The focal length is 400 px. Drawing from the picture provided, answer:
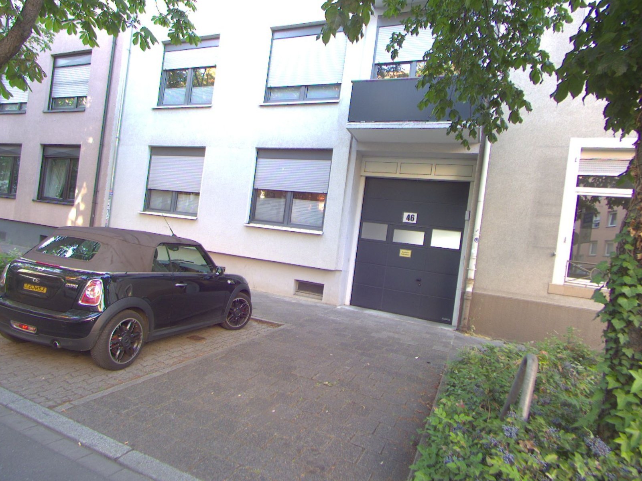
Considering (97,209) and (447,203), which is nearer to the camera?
(447,203)

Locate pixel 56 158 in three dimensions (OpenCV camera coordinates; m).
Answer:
(-9.23, -2.75, 13.41)

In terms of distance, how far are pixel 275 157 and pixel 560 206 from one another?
6.20m

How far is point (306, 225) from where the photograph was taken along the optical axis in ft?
31.4

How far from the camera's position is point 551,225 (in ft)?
25.1

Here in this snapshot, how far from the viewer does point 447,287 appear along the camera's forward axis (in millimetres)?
8859

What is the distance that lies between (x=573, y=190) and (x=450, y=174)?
7.48 ft

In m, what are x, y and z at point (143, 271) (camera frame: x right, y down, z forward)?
(-2.03, 0.34, 4.43)

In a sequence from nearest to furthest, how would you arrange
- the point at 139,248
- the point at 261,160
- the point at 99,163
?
the point at 139,248, the point at 261,160, the point at 99,163

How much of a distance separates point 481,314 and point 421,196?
2831 millimetres

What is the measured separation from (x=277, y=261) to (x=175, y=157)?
14.5 ft

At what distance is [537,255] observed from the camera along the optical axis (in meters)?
7.70

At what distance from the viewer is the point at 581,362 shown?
518cm

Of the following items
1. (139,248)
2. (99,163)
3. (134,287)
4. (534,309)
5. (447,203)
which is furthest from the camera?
(99,163)

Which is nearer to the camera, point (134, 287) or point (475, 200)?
point (134, 287)

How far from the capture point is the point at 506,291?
7867 mm

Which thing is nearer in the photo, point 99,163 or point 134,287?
point 134,287

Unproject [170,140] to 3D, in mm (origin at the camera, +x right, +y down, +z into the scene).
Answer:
(-4316, -2748, 11194)

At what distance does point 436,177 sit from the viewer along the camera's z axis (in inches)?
352

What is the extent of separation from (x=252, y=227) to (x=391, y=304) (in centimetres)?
385

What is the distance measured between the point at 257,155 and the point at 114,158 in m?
4.89

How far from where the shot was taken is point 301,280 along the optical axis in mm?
9535

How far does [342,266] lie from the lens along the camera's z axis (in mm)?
9153
